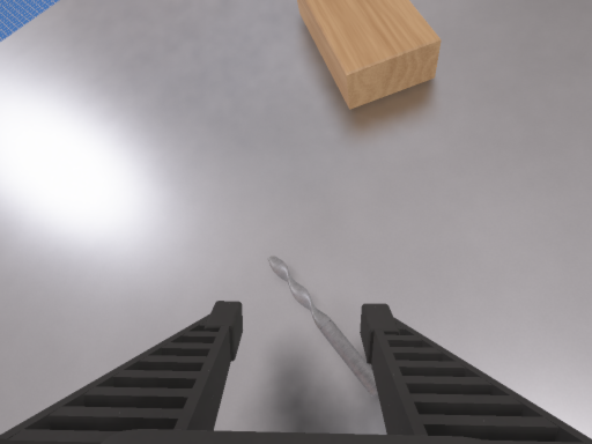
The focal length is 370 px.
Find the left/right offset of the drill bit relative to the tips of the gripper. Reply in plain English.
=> Compared with the fingertips, the drill bit sits off to the side by 0.4 inches right.
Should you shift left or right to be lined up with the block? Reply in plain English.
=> With the gripper as reference, the block sits to the right.
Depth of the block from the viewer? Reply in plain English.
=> Measured from the camera, the block is 8.0 inches away.
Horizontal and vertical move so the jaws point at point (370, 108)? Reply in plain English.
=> Getting the TCP in line with point (370, 108) takes 1.6 inches right and 2.8 inches up.
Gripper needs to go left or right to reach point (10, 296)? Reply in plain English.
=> In this image, point (10, 296) sits on the gripper's left.
